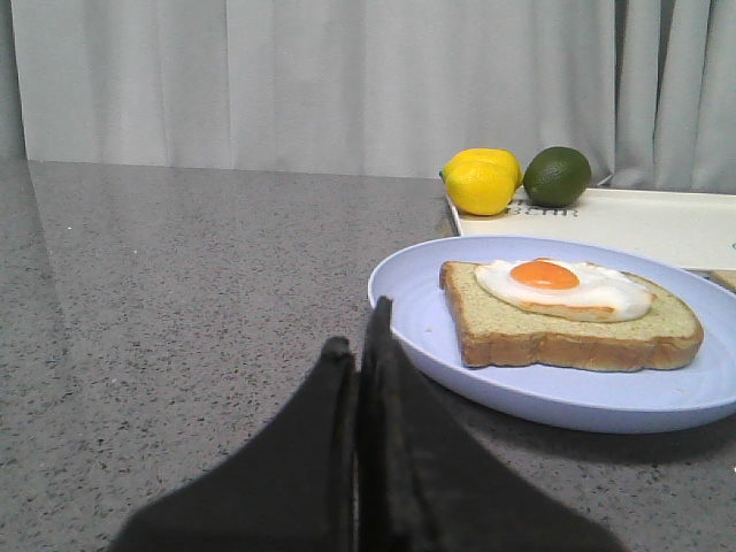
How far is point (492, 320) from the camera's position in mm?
318

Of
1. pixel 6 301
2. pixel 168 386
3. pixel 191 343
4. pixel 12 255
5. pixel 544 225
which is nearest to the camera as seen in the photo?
pixel 168 386

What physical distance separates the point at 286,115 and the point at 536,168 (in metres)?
0.339

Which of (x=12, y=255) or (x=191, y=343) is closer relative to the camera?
(x=191, y=343)

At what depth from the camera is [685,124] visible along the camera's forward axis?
2.455 ft

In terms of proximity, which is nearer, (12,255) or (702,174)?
(12,255)

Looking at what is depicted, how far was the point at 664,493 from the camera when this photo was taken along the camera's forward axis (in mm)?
230

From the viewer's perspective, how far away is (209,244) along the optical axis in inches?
19.62

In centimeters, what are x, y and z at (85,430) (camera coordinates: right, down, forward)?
(-12.7, 8.1, 25.6)

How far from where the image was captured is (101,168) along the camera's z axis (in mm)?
771

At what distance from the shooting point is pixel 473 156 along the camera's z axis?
2.066 feet

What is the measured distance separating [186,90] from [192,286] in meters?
0.435

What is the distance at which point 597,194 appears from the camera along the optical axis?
690 mm

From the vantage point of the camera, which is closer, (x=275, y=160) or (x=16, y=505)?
(x=16, y=505)

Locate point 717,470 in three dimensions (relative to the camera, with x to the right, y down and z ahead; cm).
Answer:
(15.0, 9.5, 24.4)

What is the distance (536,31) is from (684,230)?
31.5cm

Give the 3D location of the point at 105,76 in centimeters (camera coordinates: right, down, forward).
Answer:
(-35.0, -23.1, 75.5)

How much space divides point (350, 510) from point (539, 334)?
25.1cm

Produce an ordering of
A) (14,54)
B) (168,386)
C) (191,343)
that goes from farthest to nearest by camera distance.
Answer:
(14,54) > (191,343) > (168,386)

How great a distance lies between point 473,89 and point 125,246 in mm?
481

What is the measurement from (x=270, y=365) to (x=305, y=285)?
0.112m

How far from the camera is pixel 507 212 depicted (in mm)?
618

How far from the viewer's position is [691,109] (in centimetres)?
74.4
